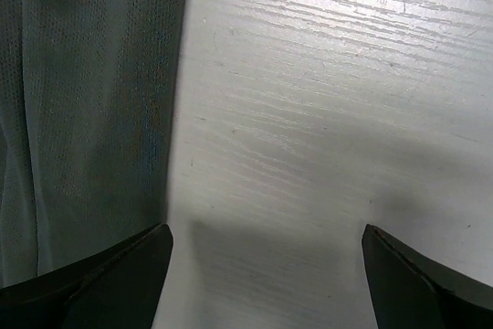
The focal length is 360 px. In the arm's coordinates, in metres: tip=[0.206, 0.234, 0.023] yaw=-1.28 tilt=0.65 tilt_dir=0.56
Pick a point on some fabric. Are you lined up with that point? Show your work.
Fabric: at (85, 40)
Going straight down, the gripper lands at: (272, 224)
Error right in the picture ≈ -0.079 m
Error up in the picture ≈ 0.078 m
Picture right, in the arm's axes = (cos(yaw), sin(yaw)) = (cos(-1.28), sin(-1.28)) = (0.287, -0.958)
Picture up, in the arm's axes = (-sin(yaw), cos(yaw)) = (0.958, 0.287)
Move = error right × picture right + error up × picture up = -0.079 × (0.287, -0.958) + 0.078 × (0.958, 0.287) = (0.052, 0.098) m
Goal = tip + move = (0.206, 0.234) + (0.052, 0.098) = (0.258, 0.332) m
Distance to move = √(0.052² + 0.098²) = 0.111 m
Lined up (within 0.02 m)? 0.111 ≥ 0.02, so no
